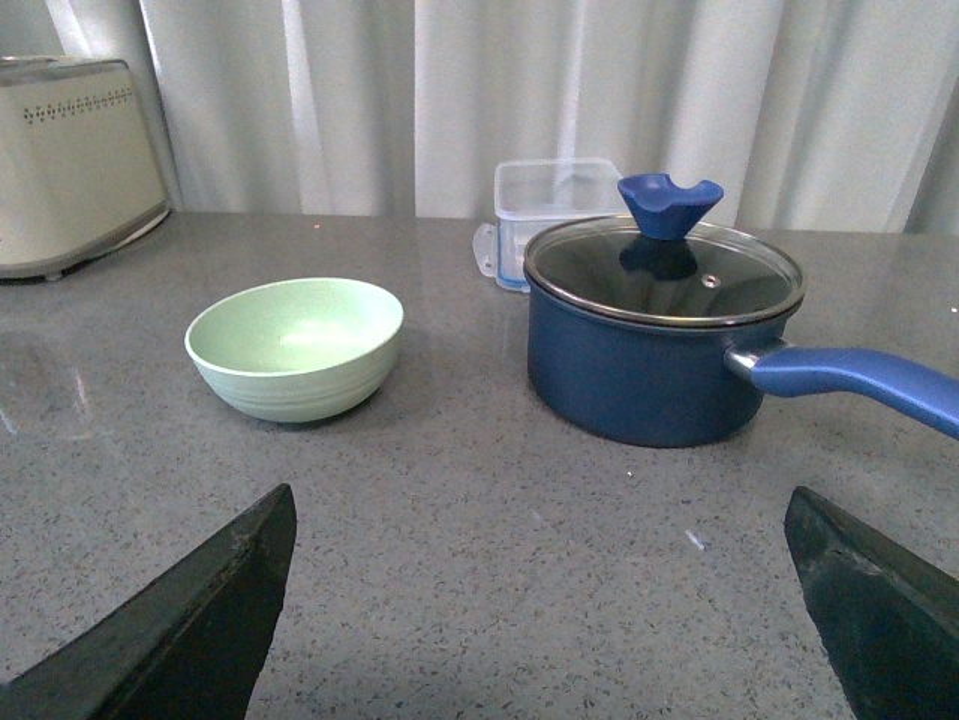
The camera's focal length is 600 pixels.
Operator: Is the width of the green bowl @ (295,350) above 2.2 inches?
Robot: yes
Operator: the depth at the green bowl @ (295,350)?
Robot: about 435 millimetres
